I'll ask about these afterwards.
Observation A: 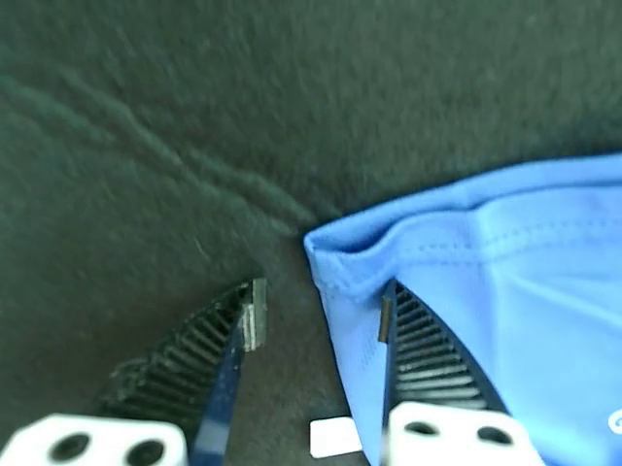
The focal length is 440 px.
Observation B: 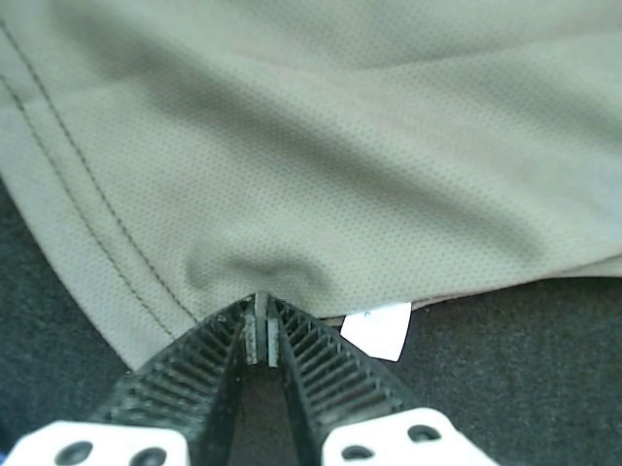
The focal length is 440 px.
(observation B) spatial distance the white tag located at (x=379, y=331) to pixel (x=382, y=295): 15 mm
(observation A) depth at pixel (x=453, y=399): 84 mm
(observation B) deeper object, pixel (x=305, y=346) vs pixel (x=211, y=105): pixel (x=211, y=105)
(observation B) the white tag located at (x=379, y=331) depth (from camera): 152 mm
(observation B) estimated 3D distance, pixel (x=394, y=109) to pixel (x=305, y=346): 85 mm
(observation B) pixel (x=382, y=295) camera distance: 145 mm
